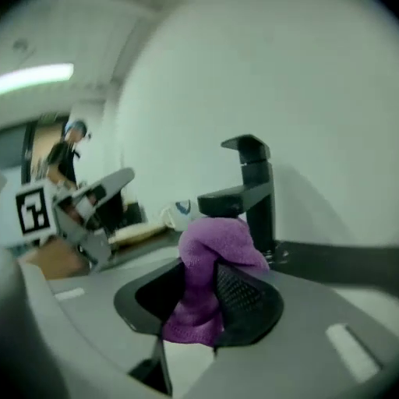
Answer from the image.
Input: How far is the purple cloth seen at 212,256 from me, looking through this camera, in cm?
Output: Somewhere near 9.4cm.
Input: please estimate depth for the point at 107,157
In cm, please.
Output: That's 134.5cm.
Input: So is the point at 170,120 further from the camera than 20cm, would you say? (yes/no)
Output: Yes
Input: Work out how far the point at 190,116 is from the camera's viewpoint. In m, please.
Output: 0.325m, roughly.
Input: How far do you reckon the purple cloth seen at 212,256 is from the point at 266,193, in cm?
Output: My estimate is 10.2cm.
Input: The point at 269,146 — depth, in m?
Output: About 0.196m.
